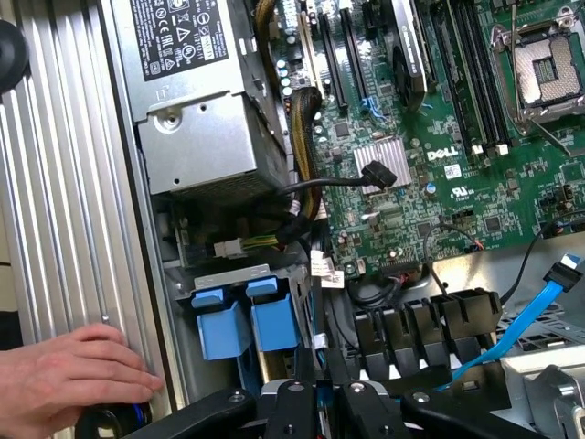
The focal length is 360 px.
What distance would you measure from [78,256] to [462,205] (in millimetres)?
403

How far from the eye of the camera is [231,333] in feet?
0.672

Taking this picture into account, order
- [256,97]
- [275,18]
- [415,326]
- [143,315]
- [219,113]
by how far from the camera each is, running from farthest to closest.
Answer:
[143,315] → [275,18] → [415,326] → [256,97] → [219,113]

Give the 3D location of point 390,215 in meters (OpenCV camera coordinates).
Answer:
(0.091, -0.008, 0.331)

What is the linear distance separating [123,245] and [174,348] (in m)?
0.232

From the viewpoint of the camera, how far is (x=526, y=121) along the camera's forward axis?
31.4 cm

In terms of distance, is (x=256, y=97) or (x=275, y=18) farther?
(x=275, y=18)

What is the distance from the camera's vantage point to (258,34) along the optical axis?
0.969 feet

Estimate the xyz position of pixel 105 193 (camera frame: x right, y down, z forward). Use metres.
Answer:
(-0.207, -0.034, 0.398)

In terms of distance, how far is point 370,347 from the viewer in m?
0.255

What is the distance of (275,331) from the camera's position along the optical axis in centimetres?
20.2

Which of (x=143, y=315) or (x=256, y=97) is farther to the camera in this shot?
(x=143, y=315)

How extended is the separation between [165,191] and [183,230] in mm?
35

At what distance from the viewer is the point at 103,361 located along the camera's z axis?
331 millimetres

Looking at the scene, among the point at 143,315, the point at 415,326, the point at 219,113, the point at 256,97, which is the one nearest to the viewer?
the point at 219,113

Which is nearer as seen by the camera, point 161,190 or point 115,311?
point 161,190

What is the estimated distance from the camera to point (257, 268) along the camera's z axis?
0.671ft

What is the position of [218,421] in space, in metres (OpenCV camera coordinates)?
(-0.019, 0.051, 0.093)

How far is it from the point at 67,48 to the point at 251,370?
0.414m

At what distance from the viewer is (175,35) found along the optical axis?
20.4 centimetres

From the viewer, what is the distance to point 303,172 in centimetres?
26.3

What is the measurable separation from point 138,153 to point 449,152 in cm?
26.3

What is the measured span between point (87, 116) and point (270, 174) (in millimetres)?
288
